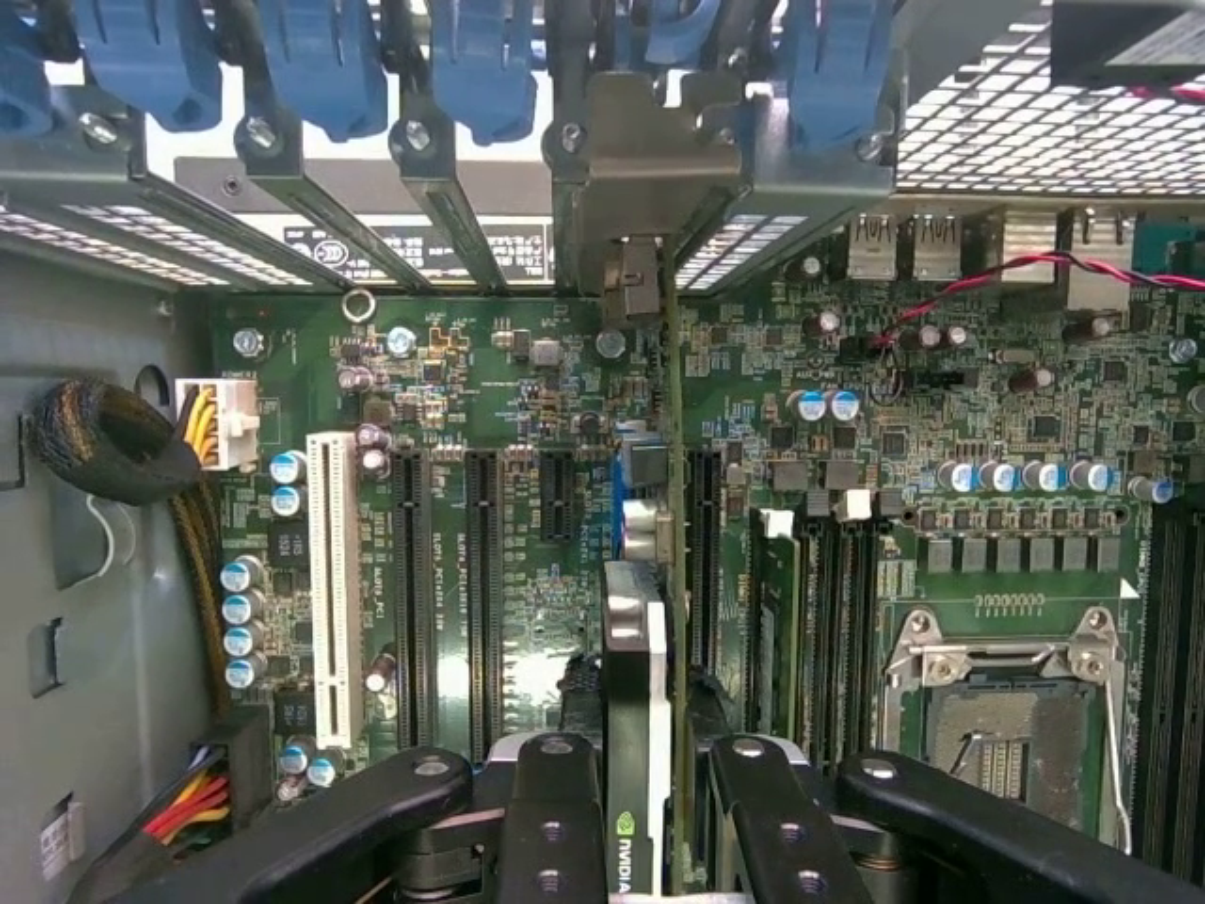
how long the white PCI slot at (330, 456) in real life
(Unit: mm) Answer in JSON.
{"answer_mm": 86}
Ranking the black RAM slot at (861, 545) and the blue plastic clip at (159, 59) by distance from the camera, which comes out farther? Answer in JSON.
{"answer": "black RAM slot"}
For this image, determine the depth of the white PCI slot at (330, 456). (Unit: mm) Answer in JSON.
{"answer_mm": 197}
